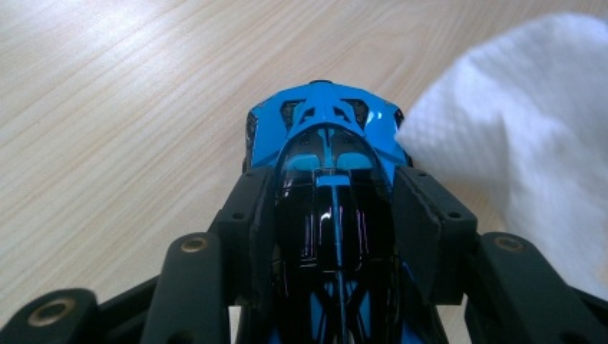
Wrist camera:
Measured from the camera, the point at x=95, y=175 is 14.5 centimeters away.
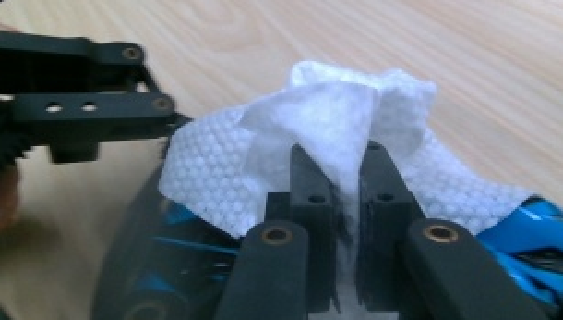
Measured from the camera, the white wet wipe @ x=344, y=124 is 8.9 centimeters away.
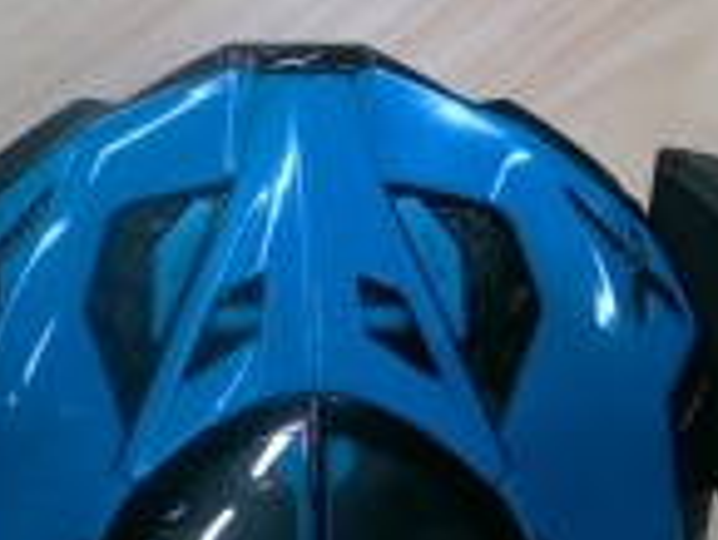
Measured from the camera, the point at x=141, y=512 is 7.3 centimeters away.
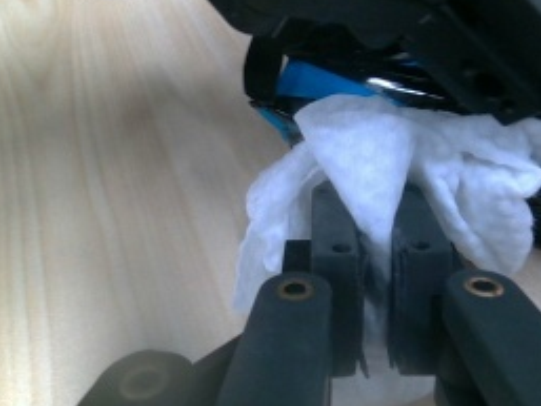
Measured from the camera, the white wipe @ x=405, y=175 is 8.2 centimeters away.
